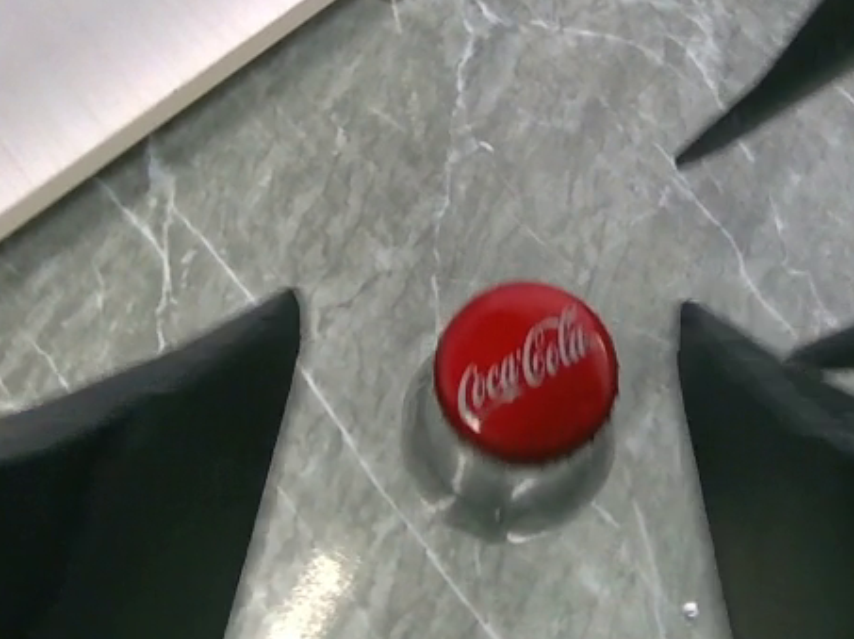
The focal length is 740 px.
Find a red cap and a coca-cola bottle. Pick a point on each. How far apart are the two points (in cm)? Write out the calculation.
Red cap: pixel (525, 355), depth: about 10.6 cm
Coca-cola bottle: pixel (508, 449), depth: about 10.4 cm
Offset in the image plane: about 1.3 cm
Depth offset = 10.6 - 10.4 = 0.2 cm
Total distance = sqrt(offset in the image plane^2 + depth offset^2) = sqrt(1.3^2 + 0.2^2) = 1.3 cm
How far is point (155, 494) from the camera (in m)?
0.089
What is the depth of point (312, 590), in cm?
34.7
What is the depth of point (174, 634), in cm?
9.5
